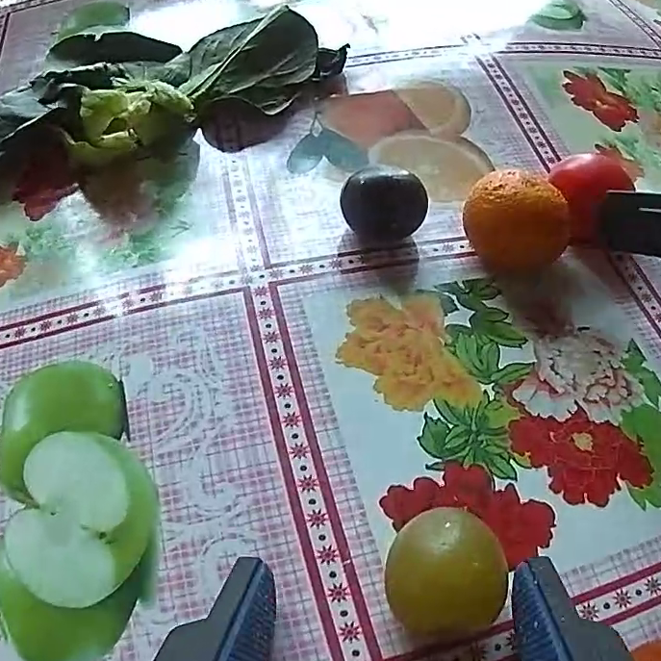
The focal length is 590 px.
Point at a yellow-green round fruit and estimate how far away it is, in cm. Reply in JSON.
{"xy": [446, 570], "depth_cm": 11.2}
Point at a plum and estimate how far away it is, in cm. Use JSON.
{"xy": [384, 202], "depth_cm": 17.7}
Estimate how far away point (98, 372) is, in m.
0.156
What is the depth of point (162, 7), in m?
0.251
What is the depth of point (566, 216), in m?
0.173
